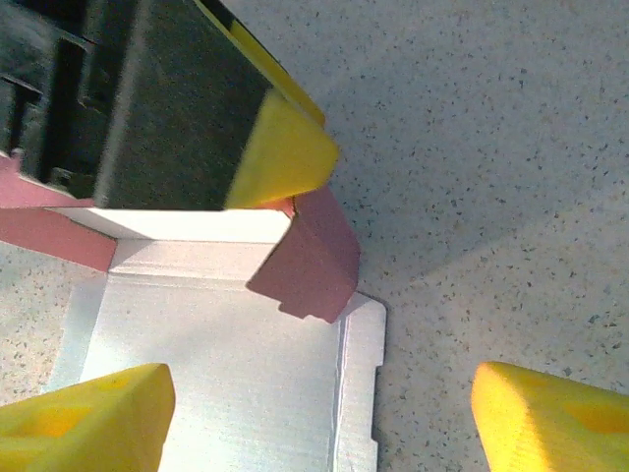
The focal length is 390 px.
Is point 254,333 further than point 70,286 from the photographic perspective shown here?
No

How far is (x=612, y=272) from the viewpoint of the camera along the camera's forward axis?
20.9 cm

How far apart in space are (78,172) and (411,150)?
0.21 m

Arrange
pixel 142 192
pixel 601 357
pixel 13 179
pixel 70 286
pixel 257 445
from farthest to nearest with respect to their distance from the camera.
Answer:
pixel 70 286, pixel 257 445, pixel 601 357, pixel 13 179, pixel 142 192

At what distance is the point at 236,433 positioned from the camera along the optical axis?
23.6 cm

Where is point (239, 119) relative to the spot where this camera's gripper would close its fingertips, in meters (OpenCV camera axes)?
(-0.020, -0.065, 0.003)

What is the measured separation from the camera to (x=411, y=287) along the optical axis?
0.771ft

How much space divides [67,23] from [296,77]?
22.8cm

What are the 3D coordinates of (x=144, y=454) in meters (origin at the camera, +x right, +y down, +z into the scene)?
(-0.036, 0.045, 0.080)

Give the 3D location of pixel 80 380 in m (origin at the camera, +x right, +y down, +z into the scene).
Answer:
(-0.171, 0.101, 0.276)

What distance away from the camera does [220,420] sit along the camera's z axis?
0.24 meters

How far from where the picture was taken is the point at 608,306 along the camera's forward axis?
8.07 inches

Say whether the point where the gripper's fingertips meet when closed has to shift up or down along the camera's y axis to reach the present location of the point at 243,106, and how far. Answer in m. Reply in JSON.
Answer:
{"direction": "up", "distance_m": 0.067}

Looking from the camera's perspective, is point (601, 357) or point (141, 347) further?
point (141, 347)

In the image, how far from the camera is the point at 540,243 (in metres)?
0.22

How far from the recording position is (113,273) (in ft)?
0.97

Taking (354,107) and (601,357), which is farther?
(354,107)

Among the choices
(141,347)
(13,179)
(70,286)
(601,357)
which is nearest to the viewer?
(13,179)

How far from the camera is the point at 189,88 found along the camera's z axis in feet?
0.30

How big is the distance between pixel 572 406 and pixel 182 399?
0.24 meters

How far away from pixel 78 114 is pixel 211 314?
18.3 centimetres

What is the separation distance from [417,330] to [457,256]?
51 millimetres

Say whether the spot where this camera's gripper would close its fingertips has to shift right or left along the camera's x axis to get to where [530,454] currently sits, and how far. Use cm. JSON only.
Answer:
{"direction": "right", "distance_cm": 3.8}

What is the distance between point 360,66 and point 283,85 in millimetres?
137

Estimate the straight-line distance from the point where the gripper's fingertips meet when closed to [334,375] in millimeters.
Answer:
146

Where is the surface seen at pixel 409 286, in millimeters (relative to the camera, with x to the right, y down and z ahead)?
(57, 29, 236)

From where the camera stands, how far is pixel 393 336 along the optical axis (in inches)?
9.03
